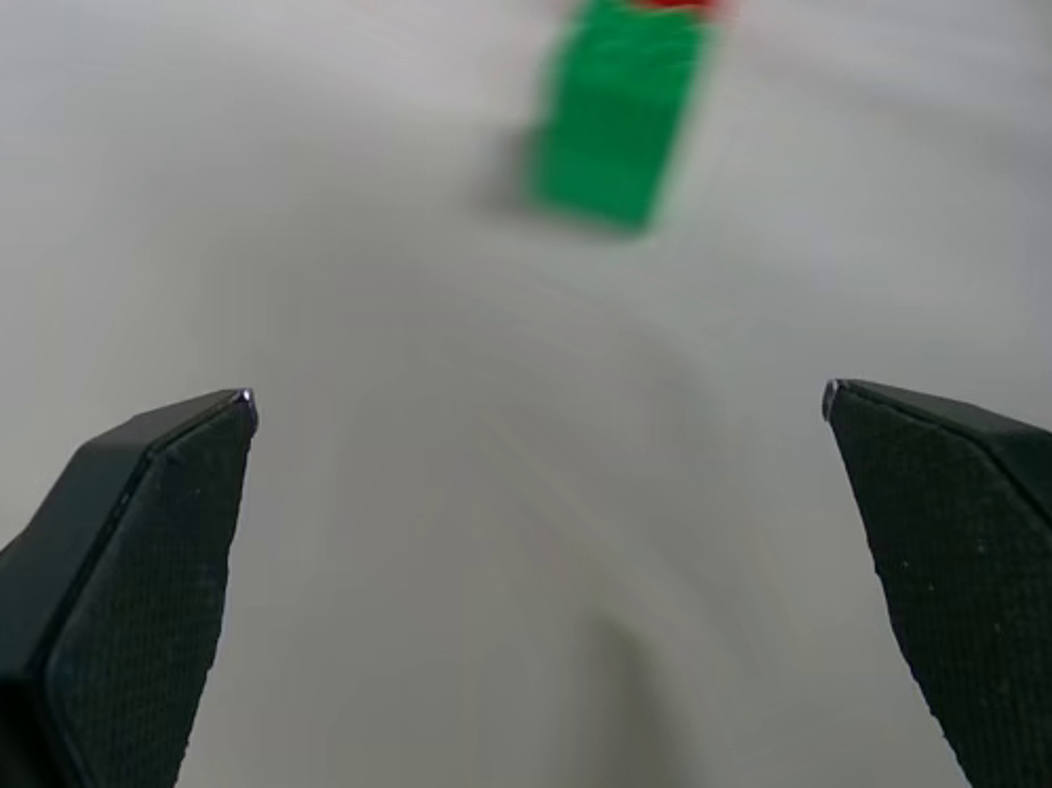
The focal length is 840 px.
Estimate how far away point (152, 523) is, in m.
0.070
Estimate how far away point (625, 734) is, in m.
0.123
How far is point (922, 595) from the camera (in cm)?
8.1
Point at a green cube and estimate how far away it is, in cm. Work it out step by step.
Position in the image: (622, 74)
Edge pixels: (582, 211), (643, 5)
Size in pixels = sqrt((643 - 582)^2 + (211 - 5)^2) = 215 px
Physical size: about 4.7 cm
Depth = focal length * physical size / size in pixels = 840 * 4.7 / 215 = 18.4 cm
